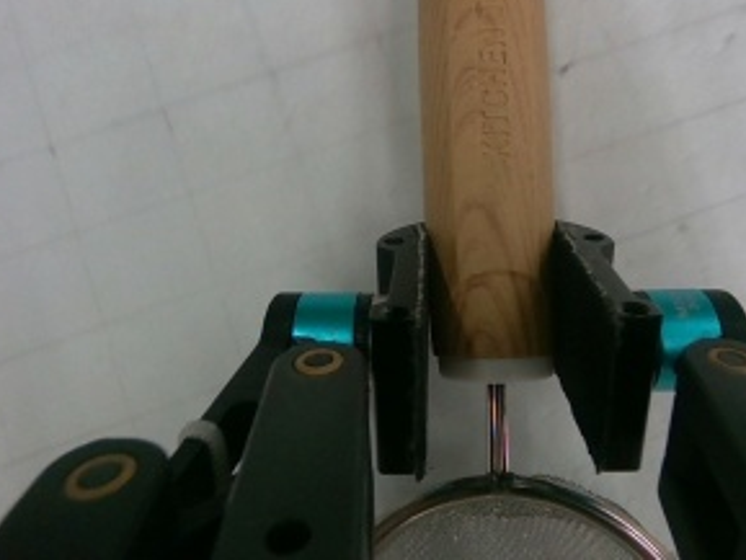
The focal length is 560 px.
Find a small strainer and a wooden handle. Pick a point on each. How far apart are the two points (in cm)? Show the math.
Small strainer: pixel (494, 514), depth ≈ 8.9 cm
Wooden handle: pixel (481, 3), depth ≈ 9.0 cm
Gap in the image plane ≈ 8.2 cm
Depth gap = 9.0 - 8.9 = 0.1 cm
Distance = √(gap in the image plane² + depth gap²) = √(8.2² + 0.1²) = 8.2 cm
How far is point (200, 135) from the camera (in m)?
0.119
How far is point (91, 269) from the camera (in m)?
0.115
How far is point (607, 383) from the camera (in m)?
0.067
